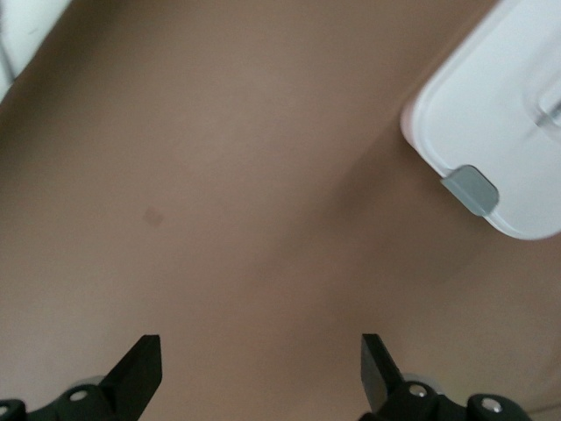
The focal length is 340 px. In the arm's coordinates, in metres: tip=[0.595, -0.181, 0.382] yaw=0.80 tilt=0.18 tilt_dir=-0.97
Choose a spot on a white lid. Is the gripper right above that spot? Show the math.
White lid: pixel (484, 114)
Where the gripper would land: (285, 189)
Gap right in the image ≈ 0.222 m
Gap up in the image ≈ 0.106 m
Image right, in the arm's axes = (cos(yaw), sin(yaw)) = (cos(0.80), sin(0.80)) = (0.697, 0.717)
Image up, in the arm's axes = (-sin(yaw), cos(yaw)) = (-0.717, 0.697)
Move = gap right × image right + gap up × image up = 0.222 × (0.697, 0.717) + 0.106 × (-0.717, 0.697) = (0.079, 0.233) m
Goal = tip + move = (0.595, -0.181) + (0.079, 0.233) = (0.674, 0.052) m
Length of the move = √(0.079² + 0.233²) = 0.246 m
Lined up (within 0.02 m)? 0.246 ≥ 0.02, so no
